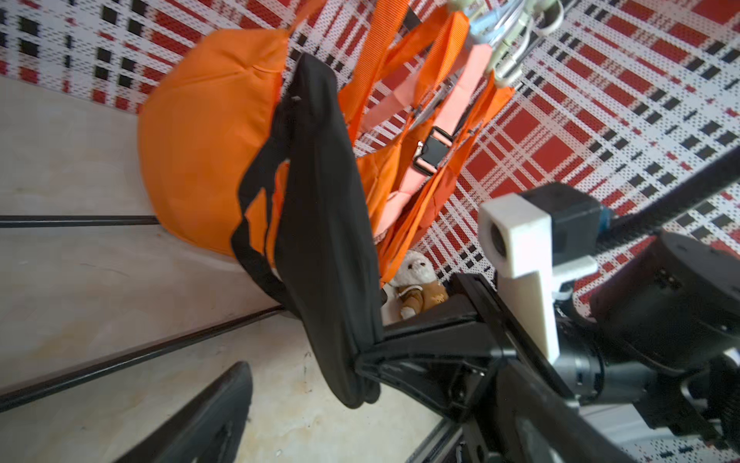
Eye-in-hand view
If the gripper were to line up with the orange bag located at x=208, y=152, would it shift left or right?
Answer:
Left.
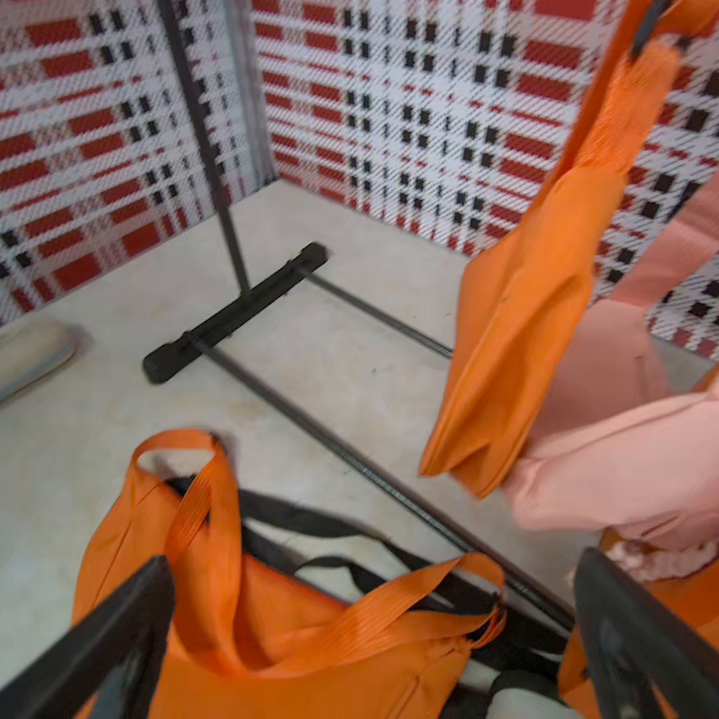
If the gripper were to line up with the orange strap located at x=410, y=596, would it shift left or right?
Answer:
Right.
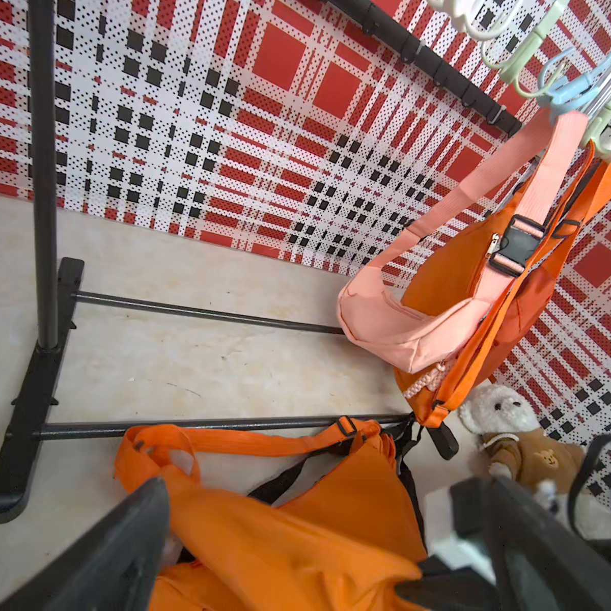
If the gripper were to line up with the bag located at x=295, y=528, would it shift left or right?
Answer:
Left.
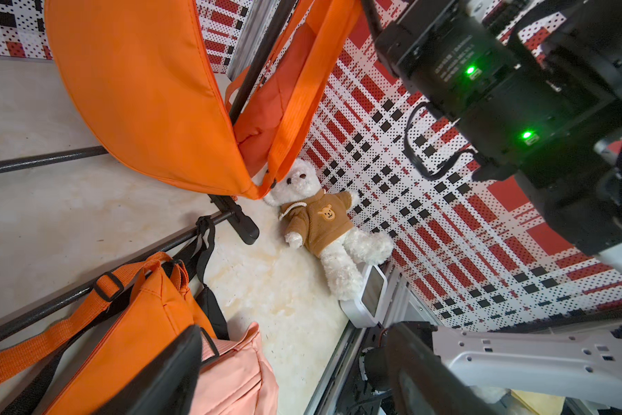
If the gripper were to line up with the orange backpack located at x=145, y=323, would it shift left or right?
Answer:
Left.
